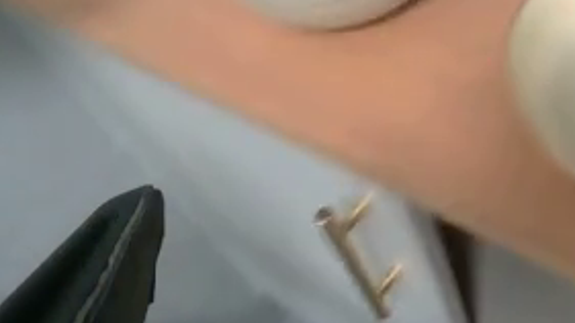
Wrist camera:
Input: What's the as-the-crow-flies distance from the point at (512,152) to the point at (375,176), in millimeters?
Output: 63 mm
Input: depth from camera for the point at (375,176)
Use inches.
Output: 12.2 in
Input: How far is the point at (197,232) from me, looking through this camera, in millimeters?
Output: 855 mm
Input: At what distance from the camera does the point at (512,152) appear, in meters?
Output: 0.291 m
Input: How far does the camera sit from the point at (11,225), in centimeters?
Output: 69.1 cm
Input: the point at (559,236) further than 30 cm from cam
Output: No
